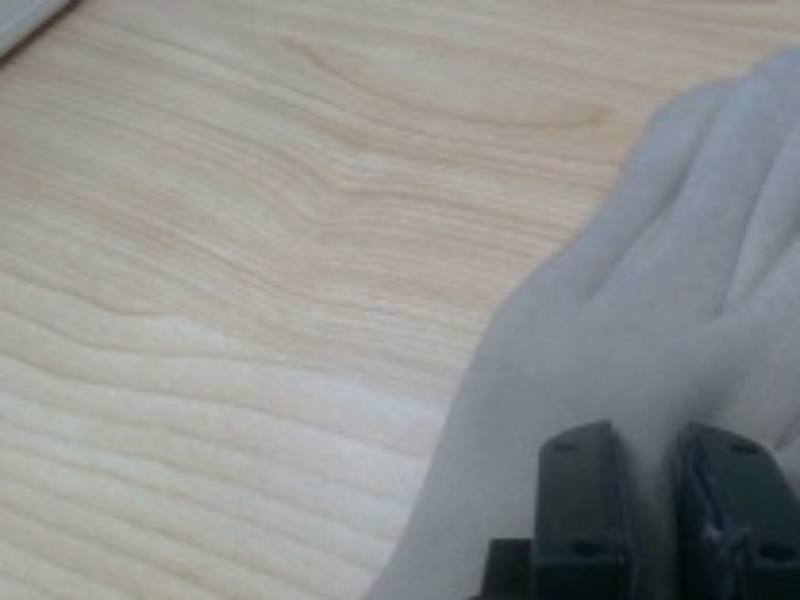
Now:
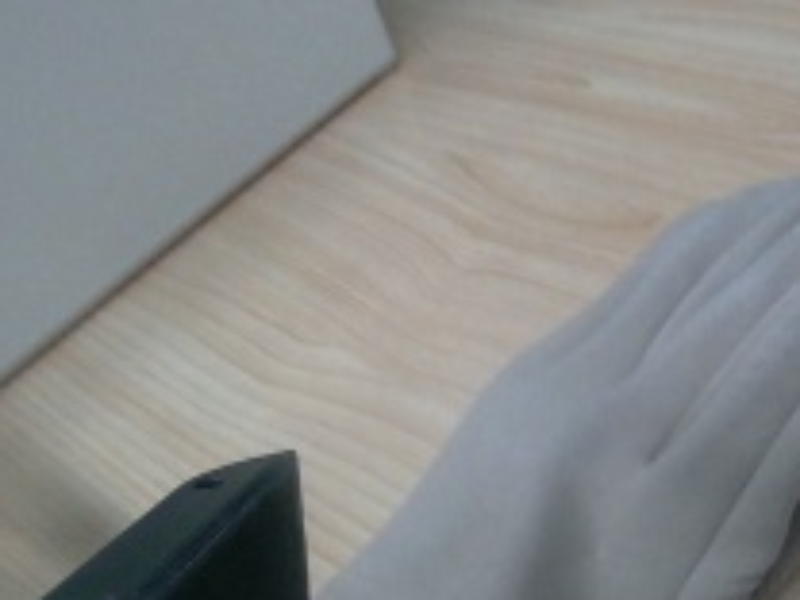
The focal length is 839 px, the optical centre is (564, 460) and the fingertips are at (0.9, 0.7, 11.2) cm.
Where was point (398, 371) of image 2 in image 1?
[283, 341]
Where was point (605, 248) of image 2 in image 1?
[545, 154]
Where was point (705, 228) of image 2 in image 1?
[755, 97]
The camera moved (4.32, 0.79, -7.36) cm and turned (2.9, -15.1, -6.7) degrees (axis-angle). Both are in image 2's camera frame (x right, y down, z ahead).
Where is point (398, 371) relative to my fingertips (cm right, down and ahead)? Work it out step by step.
Match in image 1: (283, 341)
Lens distortion: small
Without the rotation = (283, 341) rotated by (-2.9, 15.1, 6.7) degrees = (527, 371)
Disparity in x = 527 − 398 = 129 px
Pixels from centre = 527 − 564 = -37 px
Depth = (focal length × move right − pixels from centre × move ahead) / disparity = (839 × 4.32 − (-37) × (-7.36)) / 129 = (3624.48 − 272.32) / 129 = 3352.16 / 129 = 26.0 cm
Right of the camera = (x − centre x) × depth / focal length = (398 − 564) × 26.0 / 839 = -5.1 cm
Down from the camera = (y − centre y) × depth / focal length = (371 − 460) × 26.0 / 839 = -2.8 cm
Offset = (right, down, depth) − fingertips = (-5.1, -2.8, 26.0) − (0.9, 0.7, 11.2) = (-6.0, -3.5, 14.8) cm
Between the fingers? no
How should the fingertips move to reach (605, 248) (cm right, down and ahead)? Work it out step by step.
Match in image 1: (545, 154)
Lens distortion: small
Without the rotation = (545, 154) rotated by (-2.9, 15.1, 6.7) degrees = (803, 205)
Disparity in x = 803 − 605 = 198 px
Pixels from centre = 803 − 564 = 239 px
Depth = (focal length × move right − pixels from centre × move ahead) / disparity = (839 × 4.32 − 239 × (-7.36)) / 198 = (3624.48 − (-1759.04)) / 198 = 5383.52 / 198 = 27.2 cm
Right of the camera = (x − centre x) × depth / focal length = (605 − 564) × 27.2 / 839 = 1.3 cm
Down from the camera = (y − centre y) × depth / focal length = (248 − 460) × 27.2 / 839 = -6.9 cm
Offset = (right, down, depth) − fingertips = (1.3, -6.9, 27.2) − (0.9, 0.7, 11.2) = (0.4, -7.6, 16.0) cm
Between the fingers? no
